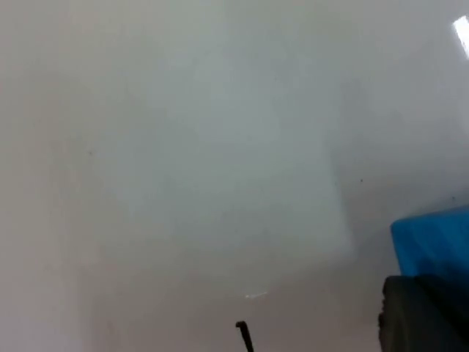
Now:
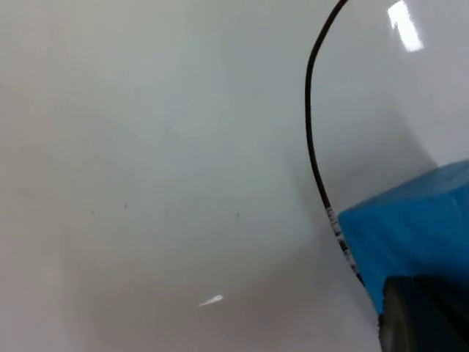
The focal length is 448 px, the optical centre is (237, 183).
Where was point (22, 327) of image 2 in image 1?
[272, 283]
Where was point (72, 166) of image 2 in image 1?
[309, 144]
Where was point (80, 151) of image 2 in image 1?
[315, 131]
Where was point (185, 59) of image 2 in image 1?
[398, 51]
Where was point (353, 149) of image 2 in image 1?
out of view
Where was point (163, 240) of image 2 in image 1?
[381, 218]
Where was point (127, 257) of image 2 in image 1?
[352, 230]
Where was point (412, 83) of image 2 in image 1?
out of view
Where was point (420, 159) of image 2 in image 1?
out of view
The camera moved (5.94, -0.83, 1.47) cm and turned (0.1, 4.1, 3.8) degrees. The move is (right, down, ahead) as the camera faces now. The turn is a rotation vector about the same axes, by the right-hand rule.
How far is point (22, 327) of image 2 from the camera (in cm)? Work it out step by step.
Same point in image 1: (272, 283)
Lens distortion: small
Without the rotation = (272, 283) rotated by (-0.1, -4.1, -3.8) degrees = (246, 282)
Parallax in x = 246 - 22 = 224 px
Pixels from centre = 246 - 237 = 9 px
Depth = (focal length * move right - pixels from centre * move ahead) / parallax = (448 * 5.94 - 9 * 1.47) / 224 = (2661.12 - 13.23) / 224 = 2647.89 / 224 = 11.8 cm
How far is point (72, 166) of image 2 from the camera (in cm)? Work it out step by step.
Same point in image 1: (309, 144)
Lens distortion: small
Without the rotation = (309, 144) rotated by (-0.1, -4.1, -3.8) degrees = (274, 142)
Parallax in x = 274 - 72 = 202 px
Pixels from centre = 274 - 237 = 37 px
Depth = (focal length * move right - pixels from centre * move ahead) / parallax = (448 * 5.94 - 37 * 1.47) / 202 = (2661.12 - 54.39) / 202 = 2606.73 / 202 = 12.9 cm
